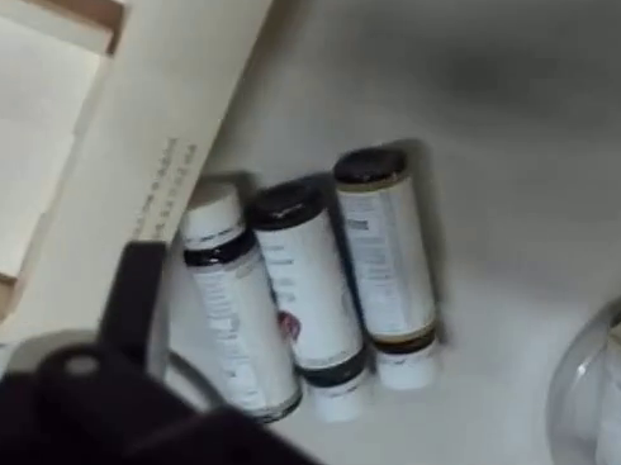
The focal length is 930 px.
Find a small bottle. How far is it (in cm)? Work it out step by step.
Location: (223, 260)
Endpoints: (205, 312), (270, 292)
Size in pixels = √((270 - 205)² + (312 - 292)²) = 68 px
Actual size ≈ 2.2 cm
Distance from the camera = focal length × actual size / size in pixels = 930 × 2.2 / 68 = 30.1 cm
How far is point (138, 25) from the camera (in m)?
0.256
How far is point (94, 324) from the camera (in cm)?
27.6
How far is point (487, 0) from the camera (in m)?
0.292
